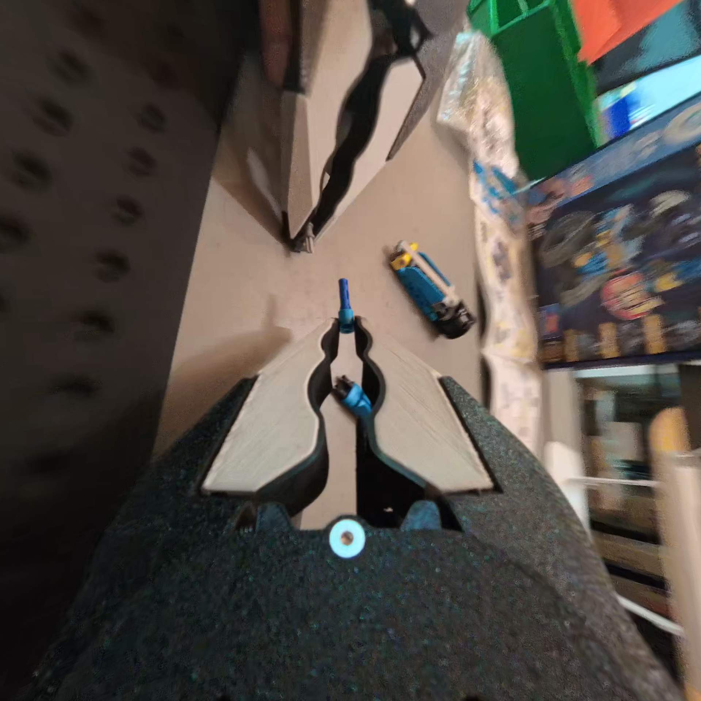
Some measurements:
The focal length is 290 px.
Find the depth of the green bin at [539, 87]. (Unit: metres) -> It's about 0.384 metres away.
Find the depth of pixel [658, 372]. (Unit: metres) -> It's about 3.138 metres away.
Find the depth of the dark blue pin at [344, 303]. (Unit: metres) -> It's about 0.144 metres away.
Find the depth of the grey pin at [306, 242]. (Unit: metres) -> It's about 0.169 metres away.
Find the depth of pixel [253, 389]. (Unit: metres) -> It's about 0.090 metres away.
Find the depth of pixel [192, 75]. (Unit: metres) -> It's about 0.130 metres away.
